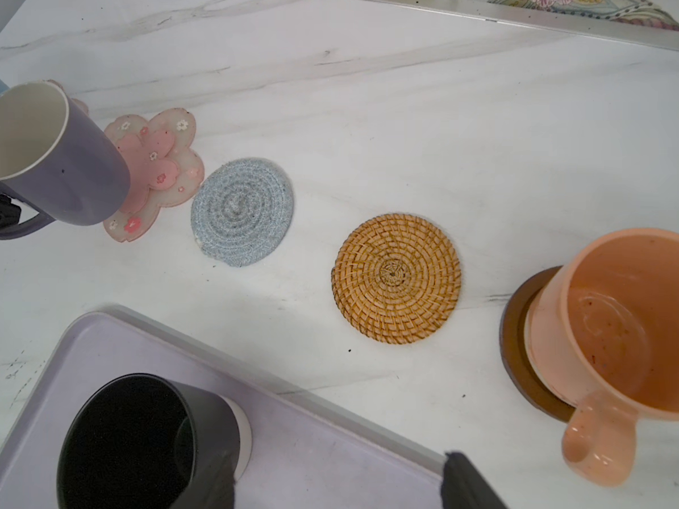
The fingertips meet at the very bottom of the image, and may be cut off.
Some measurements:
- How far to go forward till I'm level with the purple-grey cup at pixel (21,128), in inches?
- 10.9 inches
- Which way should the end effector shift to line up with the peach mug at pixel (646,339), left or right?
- Right
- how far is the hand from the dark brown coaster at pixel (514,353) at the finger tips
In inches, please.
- 9.0 inches
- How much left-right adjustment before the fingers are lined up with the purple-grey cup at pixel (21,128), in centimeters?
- 27.3 centimeters to the left
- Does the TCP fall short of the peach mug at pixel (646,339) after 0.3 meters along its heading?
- No
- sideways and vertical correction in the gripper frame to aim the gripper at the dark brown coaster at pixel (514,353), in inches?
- 5.1 inches to the right / 3.7 inches down
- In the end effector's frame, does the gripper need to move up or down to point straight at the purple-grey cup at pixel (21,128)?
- Up
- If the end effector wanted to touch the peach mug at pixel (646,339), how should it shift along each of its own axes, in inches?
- 8.2 inches to the right / 2.8 inches down / 5.9 inches forward
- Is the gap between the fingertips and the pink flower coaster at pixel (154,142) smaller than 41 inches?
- Yes
